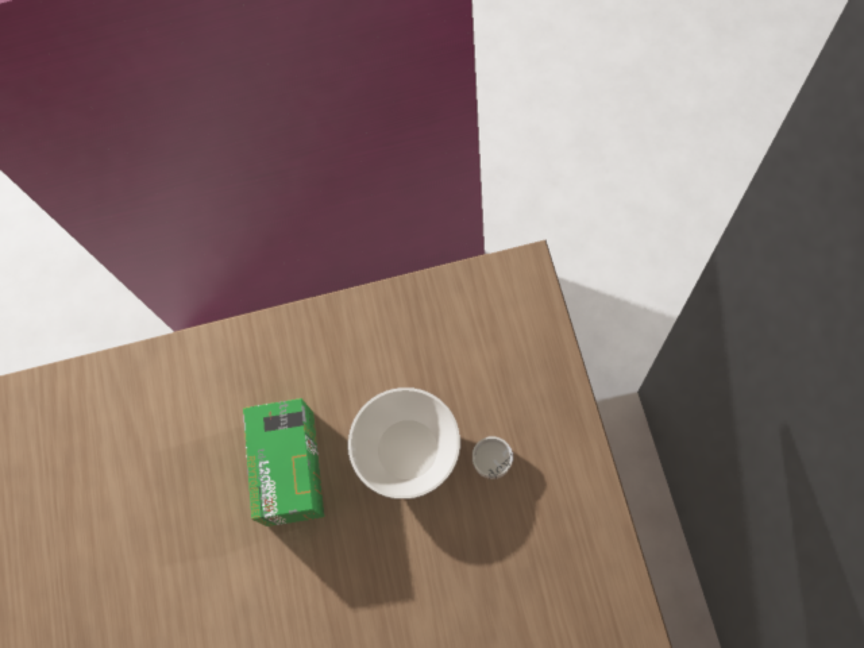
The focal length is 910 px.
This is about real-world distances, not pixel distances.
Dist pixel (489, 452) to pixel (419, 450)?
0.065 m

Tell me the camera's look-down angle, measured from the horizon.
70°

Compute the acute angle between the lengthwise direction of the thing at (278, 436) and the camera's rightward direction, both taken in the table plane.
82°

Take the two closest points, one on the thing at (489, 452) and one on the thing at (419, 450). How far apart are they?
0.019 m

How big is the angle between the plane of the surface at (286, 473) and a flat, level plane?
0°

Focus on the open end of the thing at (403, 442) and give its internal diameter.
0.095 m

